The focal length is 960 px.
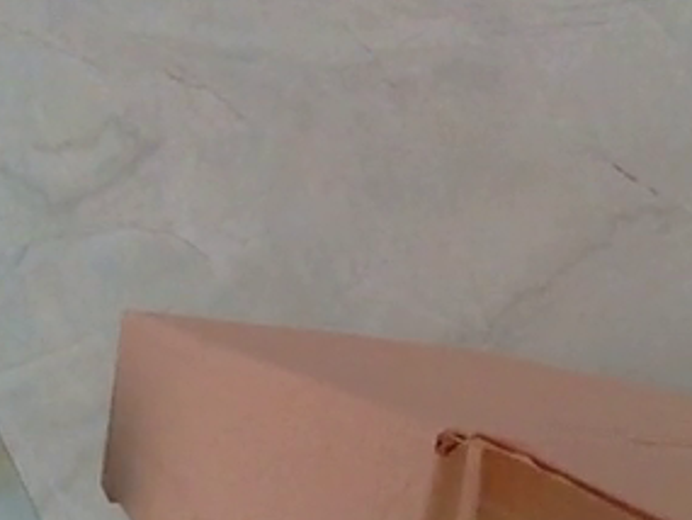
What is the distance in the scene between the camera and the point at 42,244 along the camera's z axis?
0.418 metres

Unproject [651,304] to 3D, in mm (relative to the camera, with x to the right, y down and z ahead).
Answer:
(95, 14, 293)

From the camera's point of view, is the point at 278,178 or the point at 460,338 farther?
the point at 278,178

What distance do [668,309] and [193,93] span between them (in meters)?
0.207

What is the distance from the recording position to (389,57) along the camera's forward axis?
0.351 meters

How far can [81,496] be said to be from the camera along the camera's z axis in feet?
1.270

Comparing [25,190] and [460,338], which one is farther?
[25,190]

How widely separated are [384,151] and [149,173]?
0.350ft

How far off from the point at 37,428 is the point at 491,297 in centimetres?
20.6

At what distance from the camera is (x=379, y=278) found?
0.339 metres

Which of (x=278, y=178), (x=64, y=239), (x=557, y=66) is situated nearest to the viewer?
(x=557, y=66)

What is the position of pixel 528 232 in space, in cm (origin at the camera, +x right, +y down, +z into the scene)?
(6.1, -0.9, 31.6)

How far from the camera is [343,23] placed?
363 millimetres

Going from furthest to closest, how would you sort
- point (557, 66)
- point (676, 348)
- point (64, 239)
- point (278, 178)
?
1. point (64, 239)
2. point (278, 178)
3. point (557, 66)
4. point (676, 348)

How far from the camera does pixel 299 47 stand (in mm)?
370

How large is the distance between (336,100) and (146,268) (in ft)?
0.339

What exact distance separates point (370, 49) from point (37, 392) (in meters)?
0.200

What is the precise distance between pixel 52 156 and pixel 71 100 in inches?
1.01

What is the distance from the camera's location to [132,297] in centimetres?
39.0

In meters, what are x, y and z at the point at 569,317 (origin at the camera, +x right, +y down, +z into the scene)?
(0.072, 0.019, 0.305)

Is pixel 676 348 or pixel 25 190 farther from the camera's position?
pixel 25 190

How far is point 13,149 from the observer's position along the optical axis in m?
0.435

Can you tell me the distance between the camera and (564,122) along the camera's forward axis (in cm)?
31.6
